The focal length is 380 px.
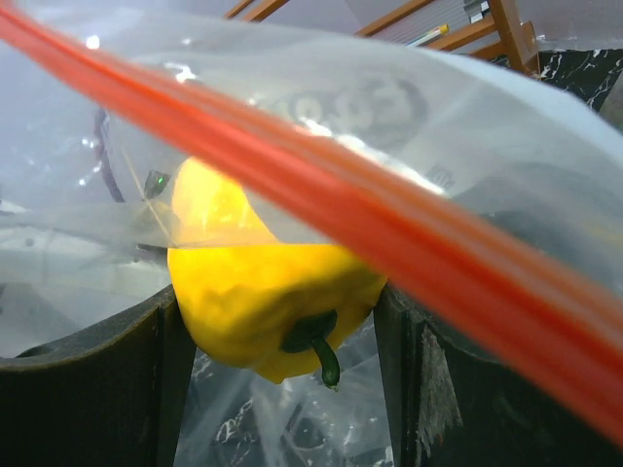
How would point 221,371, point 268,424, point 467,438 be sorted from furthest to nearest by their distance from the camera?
point 221,371 > point 268,424 > point 467,438

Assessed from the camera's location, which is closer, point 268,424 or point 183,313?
point 183,313

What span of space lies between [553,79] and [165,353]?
0.57m

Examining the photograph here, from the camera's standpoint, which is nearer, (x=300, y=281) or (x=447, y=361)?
(x=447, y=361)

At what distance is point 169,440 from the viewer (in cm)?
10.1

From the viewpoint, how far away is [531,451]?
53 millimetres

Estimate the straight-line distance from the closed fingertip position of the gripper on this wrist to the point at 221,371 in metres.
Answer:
0.50

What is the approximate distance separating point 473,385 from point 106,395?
64 millimetres

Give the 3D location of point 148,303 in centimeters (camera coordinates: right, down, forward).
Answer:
(-4.6, 1.9, 10.8)

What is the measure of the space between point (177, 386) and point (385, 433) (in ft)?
1.10

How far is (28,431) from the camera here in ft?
0.17

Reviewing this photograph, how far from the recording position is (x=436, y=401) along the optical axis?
0.261 ft

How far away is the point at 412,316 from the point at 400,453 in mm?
42

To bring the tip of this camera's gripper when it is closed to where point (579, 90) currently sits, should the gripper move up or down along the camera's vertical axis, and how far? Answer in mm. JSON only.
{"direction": "up", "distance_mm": 193}

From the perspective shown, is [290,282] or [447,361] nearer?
[447,361]

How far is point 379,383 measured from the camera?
41.5 centimetres

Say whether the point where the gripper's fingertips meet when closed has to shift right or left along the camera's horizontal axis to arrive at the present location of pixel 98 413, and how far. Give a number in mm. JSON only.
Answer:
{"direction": "left", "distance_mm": 29}

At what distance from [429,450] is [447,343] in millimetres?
28

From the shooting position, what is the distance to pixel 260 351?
112mm

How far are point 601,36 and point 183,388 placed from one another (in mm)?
610

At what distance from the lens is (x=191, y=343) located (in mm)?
119

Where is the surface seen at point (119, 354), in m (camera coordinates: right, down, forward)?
(-0.039, 0.023, 0.076)

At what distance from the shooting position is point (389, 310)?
0.12 metres

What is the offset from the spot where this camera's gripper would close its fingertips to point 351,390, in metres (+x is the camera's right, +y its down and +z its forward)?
(0.053, 0.157, 0.282)

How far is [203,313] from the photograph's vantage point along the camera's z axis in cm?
10.5

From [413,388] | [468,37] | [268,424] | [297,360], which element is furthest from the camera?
[268,424]

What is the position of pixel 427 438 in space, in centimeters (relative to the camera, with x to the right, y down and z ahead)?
(2.6, 4.5, 8.6)
